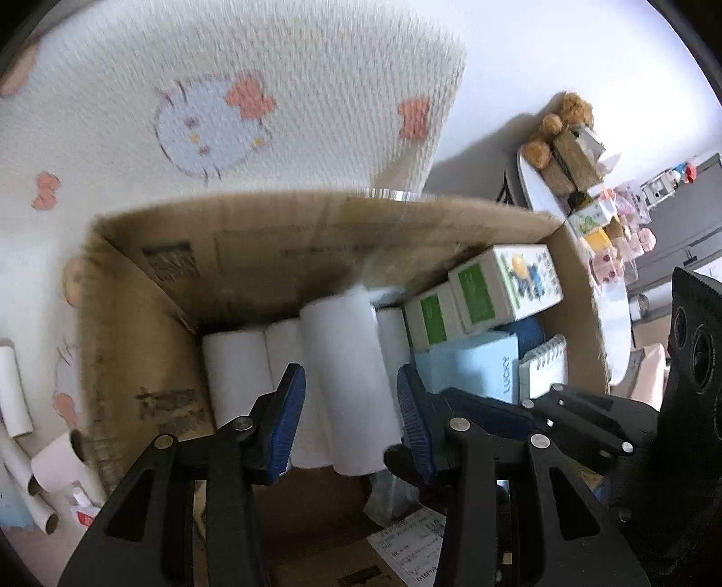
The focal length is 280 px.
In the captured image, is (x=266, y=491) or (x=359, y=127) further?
(x=359, y=127)

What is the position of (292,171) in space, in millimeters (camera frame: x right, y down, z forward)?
(-67, -137, 267)

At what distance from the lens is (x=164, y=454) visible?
2.32 inches

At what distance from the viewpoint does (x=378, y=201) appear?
0.300 feet

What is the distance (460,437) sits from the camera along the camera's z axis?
2.73 inches

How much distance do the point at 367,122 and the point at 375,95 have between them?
32 mm

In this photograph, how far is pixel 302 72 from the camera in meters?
0.152

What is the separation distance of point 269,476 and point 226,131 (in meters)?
0.242

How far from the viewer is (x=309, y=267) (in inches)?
4.89

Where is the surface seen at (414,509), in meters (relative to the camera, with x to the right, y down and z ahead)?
(0.052, 0.185, 0.191)

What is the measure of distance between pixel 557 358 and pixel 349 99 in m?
0.266

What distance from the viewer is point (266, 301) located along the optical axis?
0.148m

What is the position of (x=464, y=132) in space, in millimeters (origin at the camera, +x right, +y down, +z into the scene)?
(220, -338, 454)

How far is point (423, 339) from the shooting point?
21.0cm

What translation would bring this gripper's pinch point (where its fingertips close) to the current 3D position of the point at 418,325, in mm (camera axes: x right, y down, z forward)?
(49, -15, 82)

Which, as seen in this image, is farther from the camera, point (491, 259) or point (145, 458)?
point (491, 259)

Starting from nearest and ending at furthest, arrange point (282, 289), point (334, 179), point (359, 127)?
point (282, 289) → point (359, 127) → point (334, 179)

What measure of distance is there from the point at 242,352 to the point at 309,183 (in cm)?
21.8

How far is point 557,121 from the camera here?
1.255 feet

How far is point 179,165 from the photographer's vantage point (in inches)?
7.77

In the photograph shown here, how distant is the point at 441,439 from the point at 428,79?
26.1cm

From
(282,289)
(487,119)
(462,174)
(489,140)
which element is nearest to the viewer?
(282,289)

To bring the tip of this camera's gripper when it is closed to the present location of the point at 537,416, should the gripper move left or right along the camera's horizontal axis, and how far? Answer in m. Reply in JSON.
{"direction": "right", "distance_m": 0.077}

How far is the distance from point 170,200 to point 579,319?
0.831 ft

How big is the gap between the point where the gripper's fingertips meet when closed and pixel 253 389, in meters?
0.067

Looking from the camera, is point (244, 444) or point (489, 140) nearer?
point (244, 444)

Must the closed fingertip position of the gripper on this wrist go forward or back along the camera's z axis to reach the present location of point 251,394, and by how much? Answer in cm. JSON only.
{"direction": "forward", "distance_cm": 2.1}
